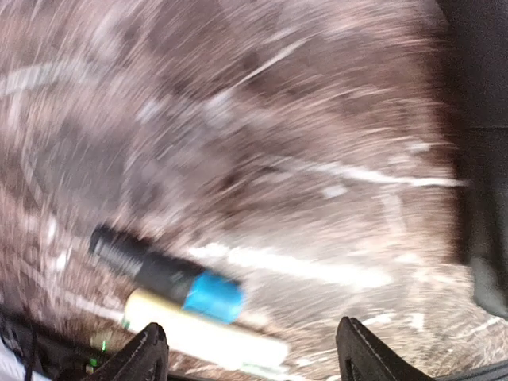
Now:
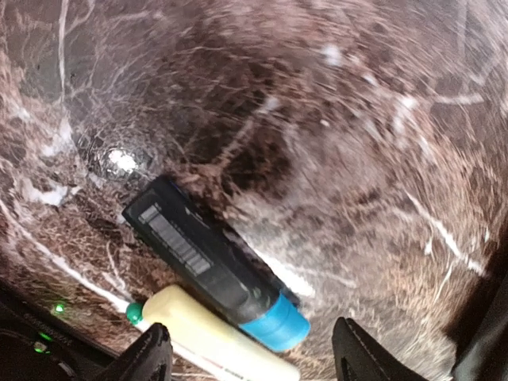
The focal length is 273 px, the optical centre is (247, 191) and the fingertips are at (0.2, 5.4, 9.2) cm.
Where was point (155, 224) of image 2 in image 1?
[103, 251]
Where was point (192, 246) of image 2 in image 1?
[125, 257]
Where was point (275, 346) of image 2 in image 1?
[225, 316]
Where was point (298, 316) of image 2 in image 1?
[227, 287]
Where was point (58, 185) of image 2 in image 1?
[62, 249]
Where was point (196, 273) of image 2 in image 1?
[136, 274]
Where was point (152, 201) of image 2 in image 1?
[98, 236]
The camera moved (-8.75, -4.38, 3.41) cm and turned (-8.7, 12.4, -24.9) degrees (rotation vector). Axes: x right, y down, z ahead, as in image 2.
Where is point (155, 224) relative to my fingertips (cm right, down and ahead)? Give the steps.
Same point in image 1: (103, 251)
Lens distortion: too large to triangulate
Depth ≈ 9.5 cm
Right of the camera = (x − centre x) × depth ÷ focal length = (155 − 247) × 9.5 ÷ 273 = -3.2 cm
Down from the camera = (y − centre y) × depth ÷ focal length = (224 − 191) × 9.5 ÷ 273 = 1.1 cm
Offset = (right, down, depth) − fingertips = (-3.2, 1.1, 9.5) − (0.2, 5.4, 9.2) = (-3.4, -4.3, 0.3) cm
If I closed now, would that point be between the fingertips? no
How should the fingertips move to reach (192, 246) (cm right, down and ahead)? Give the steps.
Same point in image 1: (125, 257)
Lens distortion: too large to triangulate
Depth ≈ 9.9 cm
Right of the camera = (x − centre x) × depth ÷ focal length = (192 − 247) × 9.9 ÷ 273 = -2.0 cm
Down from the camera = (y − centre y) × depth ÷ focal length = (246 − 191) × 9.9 ÷ 273 = 2.0 cm
Offset = (right, down, depth) − fingertips = (-2.0, 2.0, 9.9) − (0.2, 5.4, 9.2) = (-2.2, -3.4, 0.7) cm
If I closed now, would that point be between the fingertips? no
